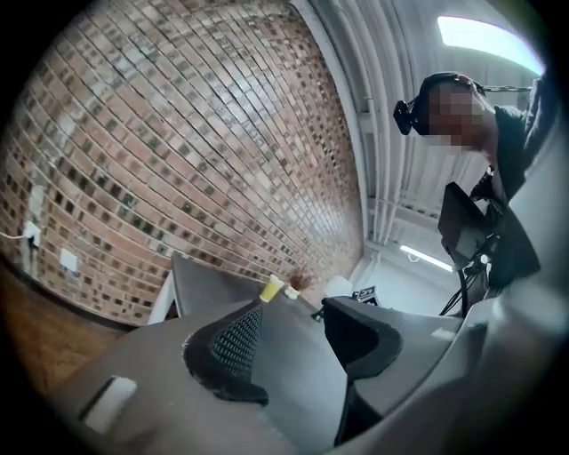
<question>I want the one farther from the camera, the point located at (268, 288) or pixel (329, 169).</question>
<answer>pixel (329, 169)</answer>
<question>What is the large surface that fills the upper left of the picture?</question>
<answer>A brick wall</answer>
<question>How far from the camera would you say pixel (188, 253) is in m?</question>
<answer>~0.584 m</answer>
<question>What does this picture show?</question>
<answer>A wide-angle view from a gripper with two black jaws over a grey table, beside a brick wall, with a person wearing a head-mounted device at the right.</answer>
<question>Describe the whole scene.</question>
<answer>Two dark gripper jaws reach over a grey tabletop, with a small yellow item beyond them. A brick wall fills the left side, and a wooden floor shows at the lower left. On the right, a person with a blurred face wears something on their head, under a white ceiling with bright lights.</answer>
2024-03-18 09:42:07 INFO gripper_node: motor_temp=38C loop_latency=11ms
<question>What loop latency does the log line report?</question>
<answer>11 ms</answer>
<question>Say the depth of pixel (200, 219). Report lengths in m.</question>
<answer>~0.578 m</answer>
